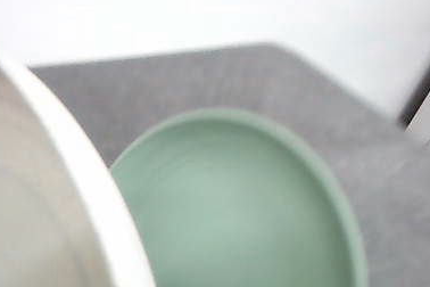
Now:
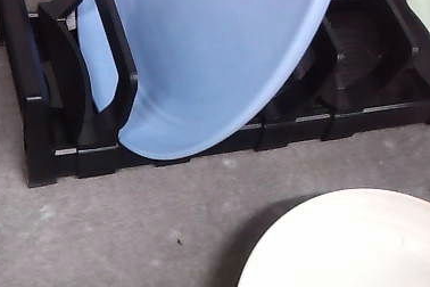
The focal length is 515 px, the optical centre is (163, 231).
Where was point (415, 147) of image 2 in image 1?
out of view
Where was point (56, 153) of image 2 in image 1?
out of view
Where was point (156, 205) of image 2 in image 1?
out of view
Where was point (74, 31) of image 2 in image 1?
out of view
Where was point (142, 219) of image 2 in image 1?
out of view
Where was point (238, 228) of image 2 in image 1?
out of view
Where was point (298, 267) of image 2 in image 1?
out of view
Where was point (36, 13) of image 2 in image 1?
out of view
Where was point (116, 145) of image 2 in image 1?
out of view
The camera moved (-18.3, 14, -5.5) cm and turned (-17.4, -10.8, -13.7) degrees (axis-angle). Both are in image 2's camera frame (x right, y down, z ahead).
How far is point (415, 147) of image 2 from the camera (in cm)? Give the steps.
In image 1: out of view, so can't triangulate
Estimated depth ≈ 38.7 cm
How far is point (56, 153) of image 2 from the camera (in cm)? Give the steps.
In image 1: out of view, so can't triangulate
Estimated depth ≈ 29.7 cm
